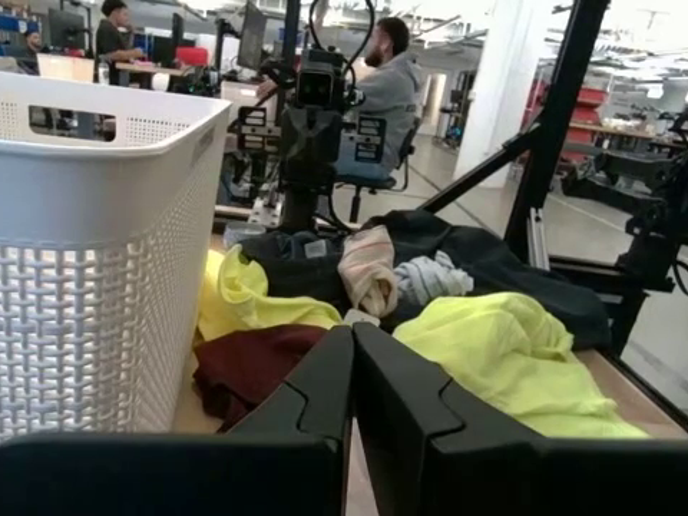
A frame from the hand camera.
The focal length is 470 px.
Of the spot at pixel (x=122, y=188) and the spot at pixel (x=479, y=356), which is a longer way from the camera? Answer: spot at pixel (x=479, y=356)
Which is farther from the spot the photo was taken from, the spot at pixel (x=522, y=148) or the spot at pixel (x=53, y=155)? Answer: spot at pixel (x=522, y=148)
Checking: how far is the spot at pixel (x=29, y=168) from my camera right now? Give it in centimetres. Leave out the unit. Answer: 10.2
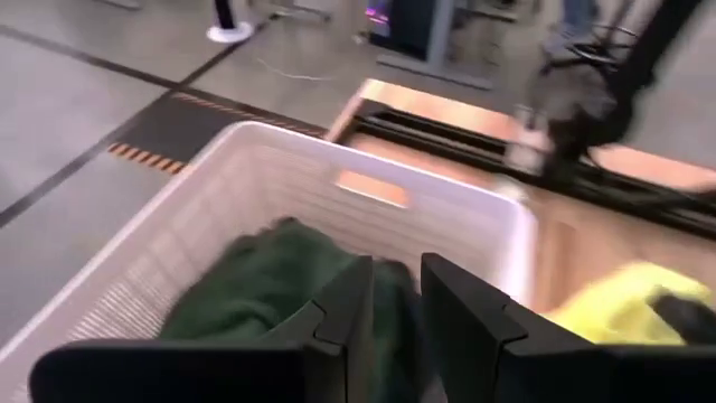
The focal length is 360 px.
Of the spot at pixel (x=147, y=286) and the spot at pixel (x=303, y=63), which is a longer way from the camera? Answer: spot at pixel (x=303, y=63)
Which is farther from the spot the photo was taken from, the spot at pixel (x=468, y=331) or the spot at pixel (x=238, y=301)? Answer: spot at pixel (x=238, y=301)
Checking: how far is the spot at pixel (x=550, y=330) from my camera right now? Give it in centimetres. Leave out the unit. Answer: 6.0
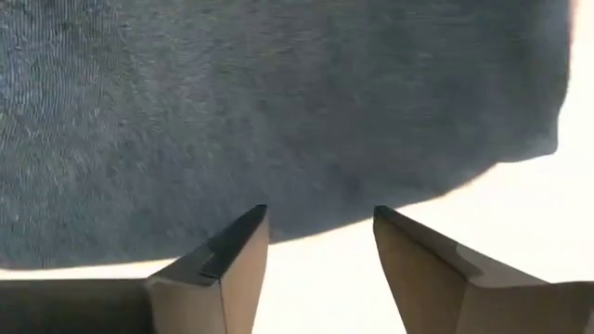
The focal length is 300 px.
Of the spot at pixel (x=580, y=273) and the spot at pixel (x=192, y=255), which is a longer way from the camera? Answer: spot at pixel (x=580, y=273)
Which is farther from the spot the photo was taken from, the spot at pixel (x=222, y=247) or the spot at pixel (x=306, y=282)? Answer: spot at pixel (x=306, y=282)
Checking: how far is the spot at pixel (x=292, y=226) from my camera right now? Give it in centimetres. Leave out the unit. Answer: 15.3
